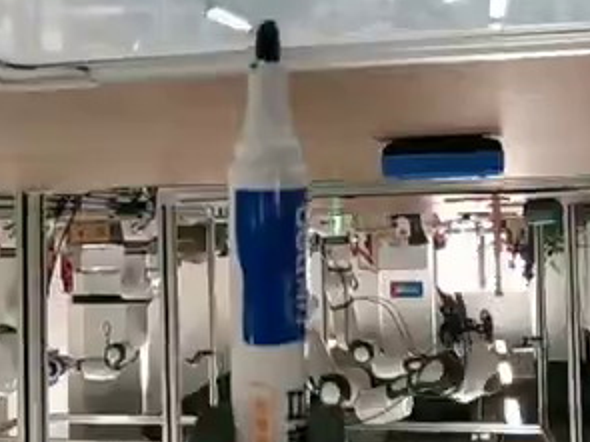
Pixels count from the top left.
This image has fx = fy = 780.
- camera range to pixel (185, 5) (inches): 8.7
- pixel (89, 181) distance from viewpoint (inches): 41.1
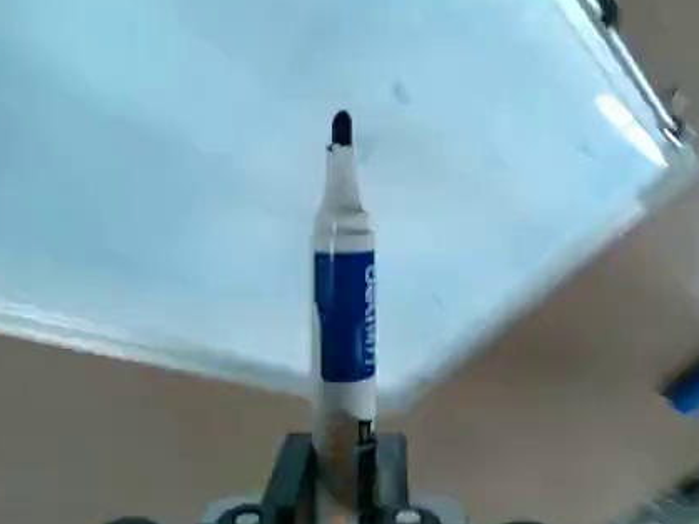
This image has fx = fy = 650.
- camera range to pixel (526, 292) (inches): 18.4
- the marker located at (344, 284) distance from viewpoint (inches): 5.3
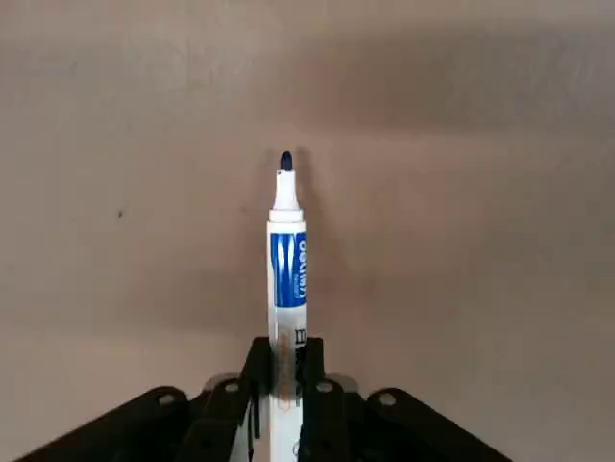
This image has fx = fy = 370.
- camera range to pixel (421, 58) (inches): 5.4
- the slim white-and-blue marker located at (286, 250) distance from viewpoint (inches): 5.3
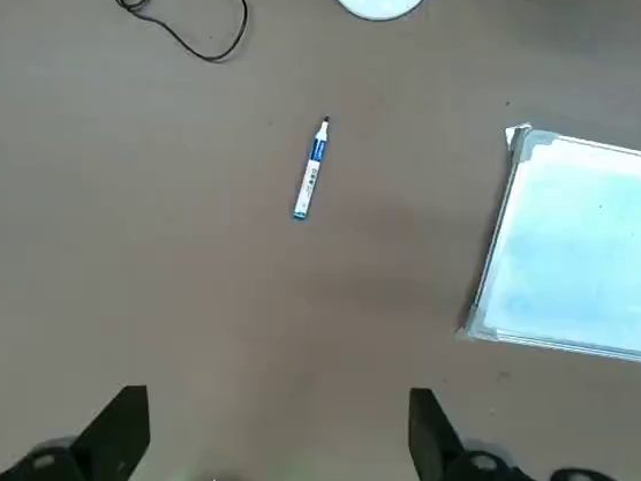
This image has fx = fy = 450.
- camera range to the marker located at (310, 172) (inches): 23.0
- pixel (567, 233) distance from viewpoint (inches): 24.6
